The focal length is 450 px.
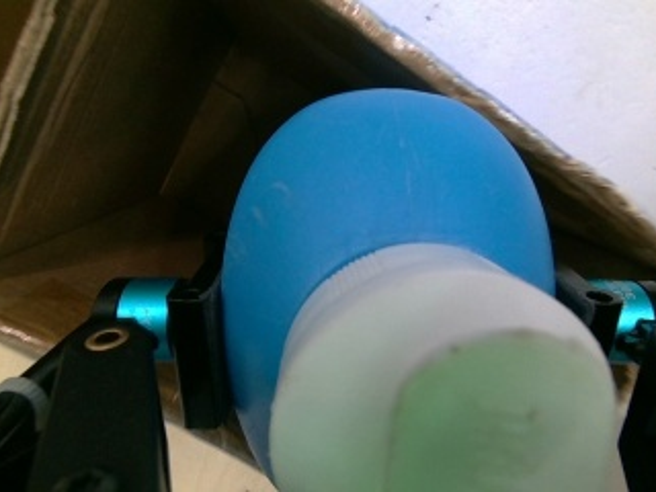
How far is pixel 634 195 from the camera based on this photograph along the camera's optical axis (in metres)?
0.26

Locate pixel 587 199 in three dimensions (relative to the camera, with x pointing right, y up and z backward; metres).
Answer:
(0.058, 0.010, -0.099)

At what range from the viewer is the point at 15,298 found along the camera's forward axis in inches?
4.03

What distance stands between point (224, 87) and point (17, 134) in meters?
0.16

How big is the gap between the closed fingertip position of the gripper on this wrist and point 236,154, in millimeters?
160

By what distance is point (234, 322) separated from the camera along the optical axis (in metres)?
0.09

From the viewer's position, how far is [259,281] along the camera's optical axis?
8.3 centimetres

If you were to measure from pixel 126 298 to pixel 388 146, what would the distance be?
5.7cm

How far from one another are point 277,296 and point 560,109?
0.762 ft

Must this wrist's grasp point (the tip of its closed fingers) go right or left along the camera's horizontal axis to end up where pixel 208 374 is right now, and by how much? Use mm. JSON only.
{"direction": "left", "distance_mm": 34}

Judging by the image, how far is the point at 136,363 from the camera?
0.224 feet

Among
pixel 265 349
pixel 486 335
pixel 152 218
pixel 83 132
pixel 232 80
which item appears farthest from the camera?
pixel 232 80

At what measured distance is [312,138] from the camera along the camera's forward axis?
85mm

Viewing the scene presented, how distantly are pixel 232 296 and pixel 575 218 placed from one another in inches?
2.93

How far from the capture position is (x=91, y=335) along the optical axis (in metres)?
0.07

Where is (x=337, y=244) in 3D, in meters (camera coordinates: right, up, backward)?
(0.002, 0.000, -0.076)

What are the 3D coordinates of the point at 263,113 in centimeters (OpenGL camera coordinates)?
(-3.5, 7.2, -24.4)

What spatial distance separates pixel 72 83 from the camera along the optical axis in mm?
101

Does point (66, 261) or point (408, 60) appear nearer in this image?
point (408, 60)

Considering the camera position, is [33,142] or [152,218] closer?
[33,142]

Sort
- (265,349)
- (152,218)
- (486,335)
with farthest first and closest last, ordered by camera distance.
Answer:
1. (152,218)
2. (265,349)
3. (486,335)

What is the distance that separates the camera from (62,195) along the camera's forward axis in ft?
0.41

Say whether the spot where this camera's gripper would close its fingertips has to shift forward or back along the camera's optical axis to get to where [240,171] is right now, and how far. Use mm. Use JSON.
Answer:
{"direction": "forward", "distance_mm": 137}

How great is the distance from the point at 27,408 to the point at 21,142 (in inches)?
2.16

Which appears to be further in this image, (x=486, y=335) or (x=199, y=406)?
(x=199, y=406)

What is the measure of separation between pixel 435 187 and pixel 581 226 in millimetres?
43

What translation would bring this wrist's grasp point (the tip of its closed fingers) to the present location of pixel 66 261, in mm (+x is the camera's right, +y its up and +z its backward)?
(-86, 3, -15)
